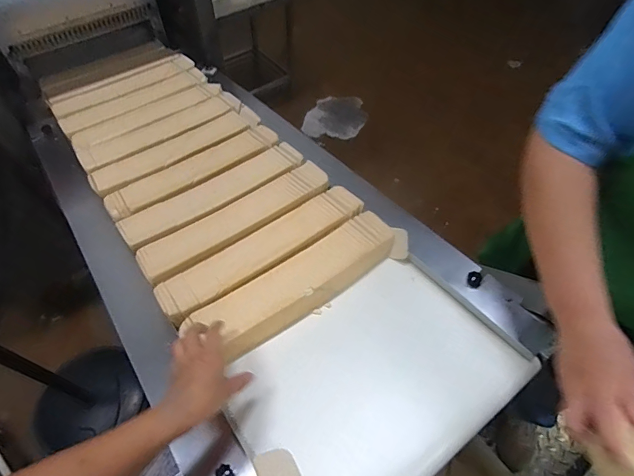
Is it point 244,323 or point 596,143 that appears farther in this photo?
point 244,323

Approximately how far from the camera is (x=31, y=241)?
144.2cm

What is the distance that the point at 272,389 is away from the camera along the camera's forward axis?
59.4 centimetres

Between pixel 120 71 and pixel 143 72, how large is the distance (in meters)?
0.065

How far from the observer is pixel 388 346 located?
635mm

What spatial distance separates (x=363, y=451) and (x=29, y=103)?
1.378 meters

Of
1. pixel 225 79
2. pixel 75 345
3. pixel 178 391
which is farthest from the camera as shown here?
pixel 75 345

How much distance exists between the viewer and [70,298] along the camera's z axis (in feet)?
5.516

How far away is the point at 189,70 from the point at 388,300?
909 millimetres

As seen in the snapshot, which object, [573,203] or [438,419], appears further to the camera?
[438,419]

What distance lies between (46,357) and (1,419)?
0.961 feet

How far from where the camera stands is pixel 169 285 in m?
0.661

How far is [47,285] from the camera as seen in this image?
62.34 inches

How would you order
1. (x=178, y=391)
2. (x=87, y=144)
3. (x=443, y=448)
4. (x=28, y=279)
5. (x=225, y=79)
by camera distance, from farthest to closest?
1. (x=28, y=279)
2. (x=225, y=79)
3. (x=87, y=144)
4. (x=443, y=448)
5. (x=178, y=391)

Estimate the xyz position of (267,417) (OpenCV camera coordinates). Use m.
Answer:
(-0.071, 0.257, 0.570)

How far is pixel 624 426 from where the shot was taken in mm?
405

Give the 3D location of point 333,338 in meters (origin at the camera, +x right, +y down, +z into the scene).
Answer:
(0.026, 0.162, 0.643)

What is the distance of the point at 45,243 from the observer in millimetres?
1492

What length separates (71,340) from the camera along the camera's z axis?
1.760 metres

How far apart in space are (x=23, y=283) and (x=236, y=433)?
1.378 m

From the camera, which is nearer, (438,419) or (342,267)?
(438,419)

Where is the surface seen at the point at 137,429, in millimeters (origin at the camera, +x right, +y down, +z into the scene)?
(-178, 190, 396)

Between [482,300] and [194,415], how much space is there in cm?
46.9
